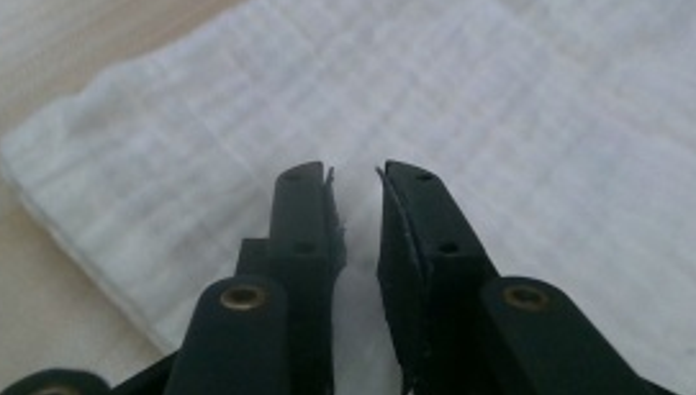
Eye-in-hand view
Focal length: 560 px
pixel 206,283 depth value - 9.5 cm
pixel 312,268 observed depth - 7.4 cm
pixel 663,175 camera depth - 12.6 cm
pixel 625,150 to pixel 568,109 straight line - 1.6 cm
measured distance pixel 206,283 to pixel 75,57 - 7.7 cm
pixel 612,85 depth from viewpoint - 14.7 cm
